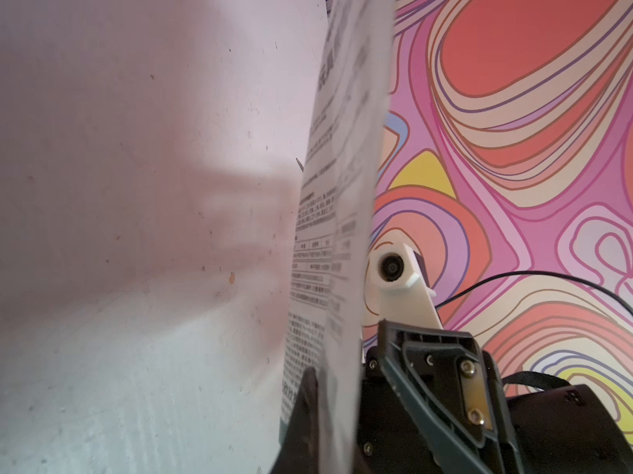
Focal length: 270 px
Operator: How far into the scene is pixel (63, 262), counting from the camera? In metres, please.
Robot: 0.101 metres, roughly.
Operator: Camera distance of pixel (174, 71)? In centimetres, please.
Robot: 15.2 centimetres from the camera.
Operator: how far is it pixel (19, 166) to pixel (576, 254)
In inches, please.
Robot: It comes to 23.9 inches.
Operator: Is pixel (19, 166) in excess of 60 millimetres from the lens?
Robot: Yes.
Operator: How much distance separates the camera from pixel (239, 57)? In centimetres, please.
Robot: 21.0 centimetres or so.
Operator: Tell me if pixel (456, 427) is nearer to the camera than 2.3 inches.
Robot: No.
